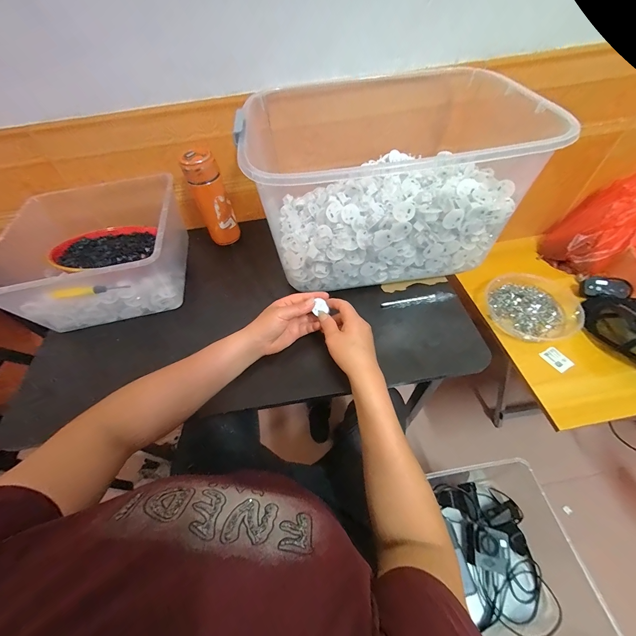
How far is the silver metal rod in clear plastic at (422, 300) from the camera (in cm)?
52.8
